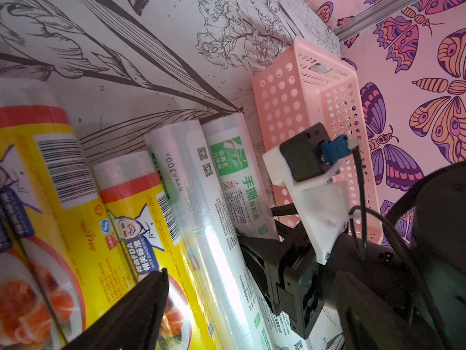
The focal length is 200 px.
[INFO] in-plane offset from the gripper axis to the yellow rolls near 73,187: Left: 10.3 centimeters and up: 2.9 centimeters
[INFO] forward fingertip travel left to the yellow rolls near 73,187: 3.5 centimeters
